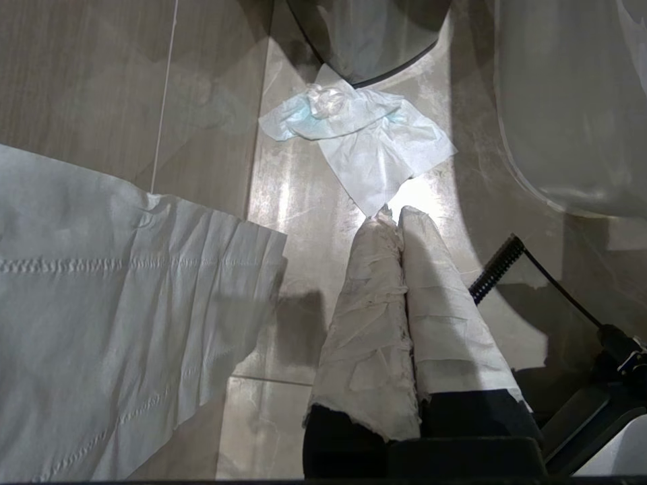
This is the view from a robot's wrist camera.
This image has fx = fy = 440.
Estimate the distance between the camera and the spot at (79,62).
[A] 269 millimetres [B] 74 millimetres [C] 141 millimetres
A
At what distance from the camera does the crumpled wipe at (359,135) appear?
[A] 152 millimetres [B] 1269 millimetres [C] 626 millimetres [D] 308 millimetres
C
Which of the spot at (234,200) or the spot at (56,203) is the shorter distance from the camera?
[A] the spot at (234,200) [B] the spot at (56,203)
B
